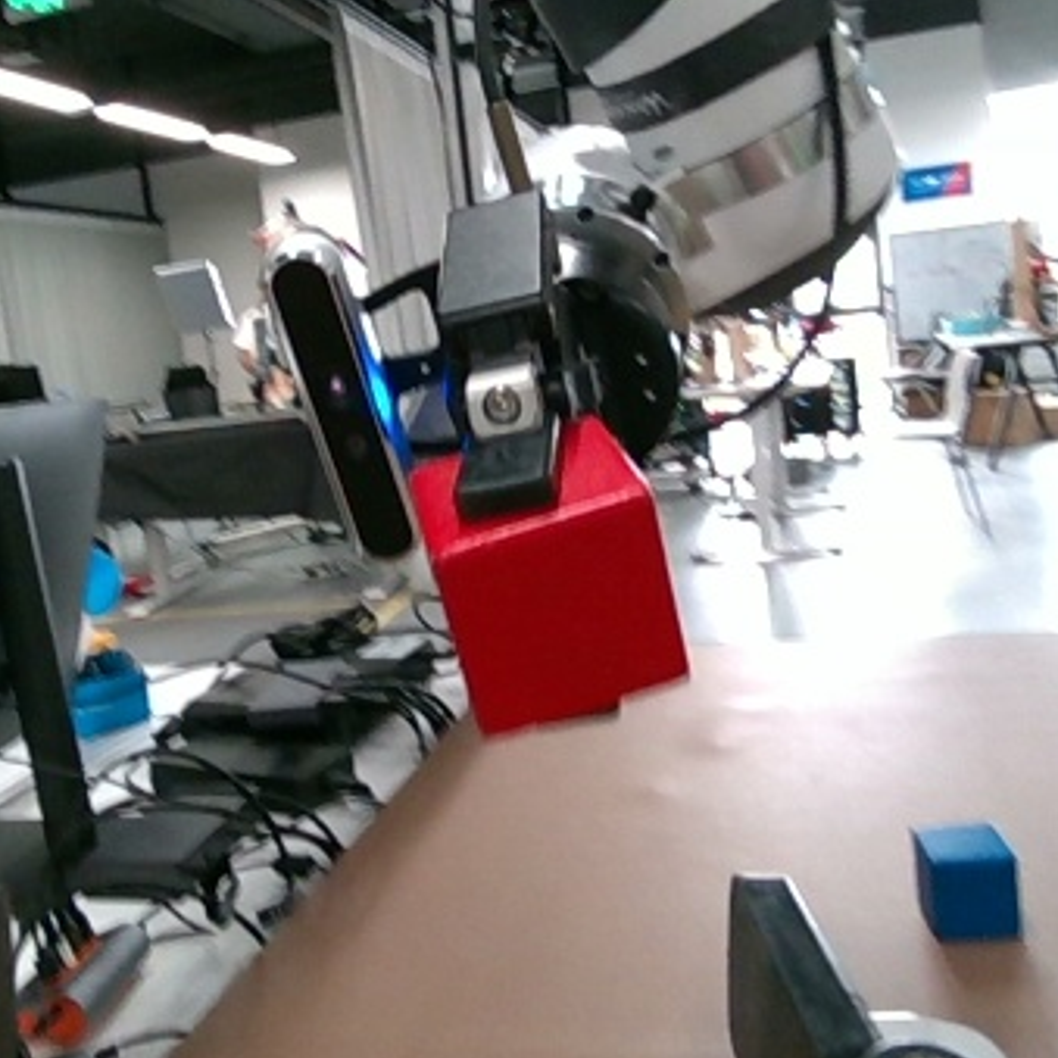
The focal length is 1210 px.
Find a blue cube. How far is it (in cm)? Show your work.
Pixel: (965, 881)
Edges: (963, 826), (971, 941)
Apparent span = sqrt((971 - 963)**2 + (941 - 826)**2) = 115 px
Actual span ~ 6.5 cm
Depth = focal length * actual span / apparent span = 1210 * 6.5 / 115 = 68.4 cm
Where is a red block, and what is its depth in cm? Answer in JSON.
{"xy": [547, 575], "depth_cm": 28.2}
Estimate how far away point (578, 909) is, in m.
0.818
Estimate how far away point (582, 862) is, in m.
0.890
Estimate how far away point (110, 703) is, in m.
1.373
